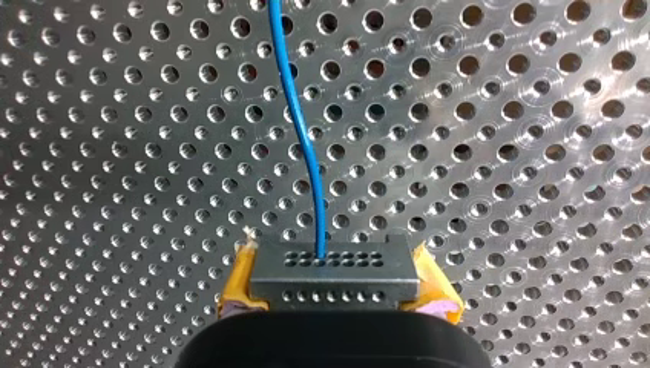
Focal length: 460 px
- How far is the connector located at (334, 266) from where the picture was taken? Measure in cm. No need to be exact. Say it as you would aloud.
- Thirteen centimetres.
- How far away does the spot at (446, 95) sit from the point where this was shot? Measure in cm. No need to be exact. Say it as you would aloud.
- Twenty-one centimetres.
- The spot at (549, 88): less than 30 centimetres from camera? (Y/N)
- Y.
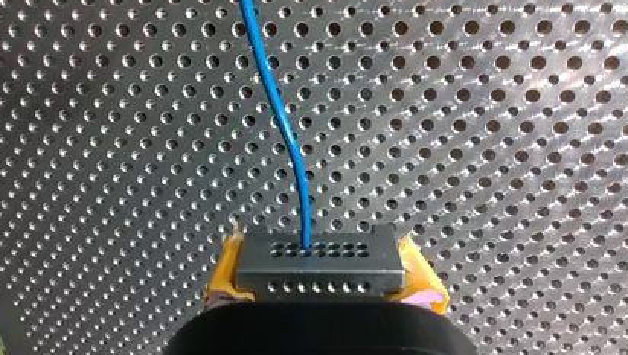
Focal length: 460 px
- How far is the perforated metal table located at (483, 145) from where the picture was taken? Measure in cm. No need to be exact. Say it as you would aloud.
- Thirty centimetres.
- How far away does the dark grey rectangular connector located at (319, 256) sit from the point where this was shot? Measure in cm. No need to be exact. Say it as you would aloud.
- Twelve centimetres.
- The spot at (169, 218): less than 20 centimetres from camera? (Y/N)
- N.
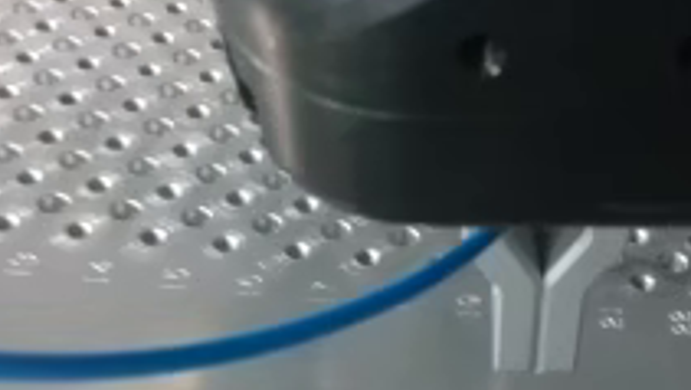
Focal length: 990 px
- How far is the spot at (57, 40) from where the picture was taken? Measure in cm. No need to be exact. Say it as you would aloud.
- Thirty-six centimetres.
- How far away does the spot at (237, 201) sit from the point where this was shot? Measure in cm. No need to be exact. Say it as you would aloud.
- Thirty centimetres.
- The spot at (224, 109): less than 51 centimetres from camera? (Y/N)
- Y.
